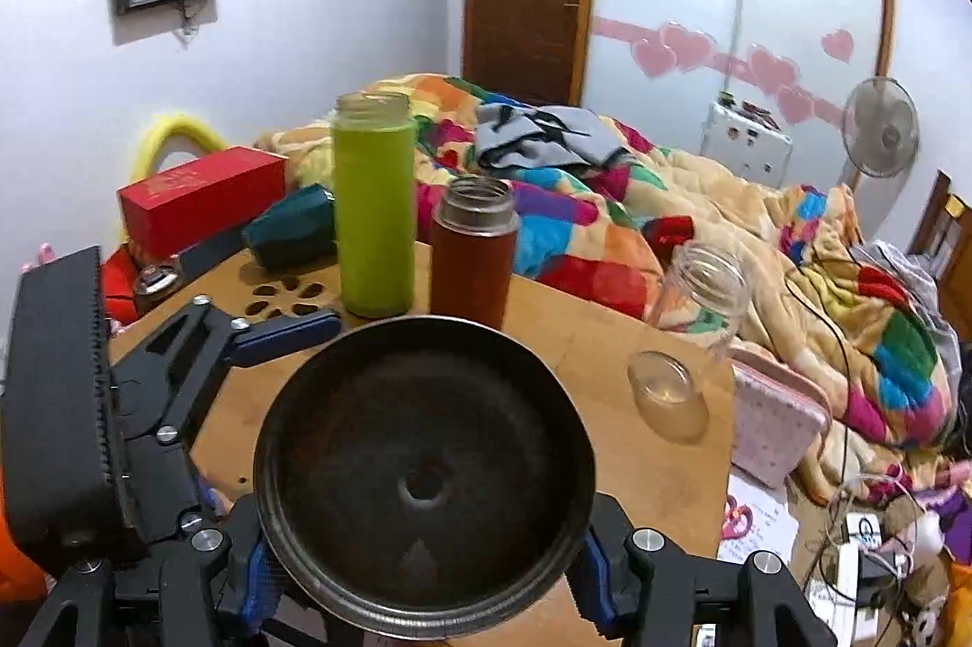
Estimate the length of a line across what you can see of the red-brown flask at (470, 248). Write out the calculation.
Physical span ≈ 5.6 cm
Endpoints: (430, 243), (513, 255)
Span in pixels = √((513 − 430)² + (255 − 243)²) = 84 px
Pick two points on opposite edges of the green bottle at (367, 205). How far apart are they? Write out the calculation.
Physical span ≈ 6.0 cm
Endpoints: (335, 206), (415, 205)
Span in pixels = √((415 − 335)² + (206 − 205)²) = 80 px
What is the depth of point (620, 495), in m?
0.25
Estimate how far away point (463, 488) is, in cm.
10.8
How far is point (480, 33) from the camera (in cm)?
229.8
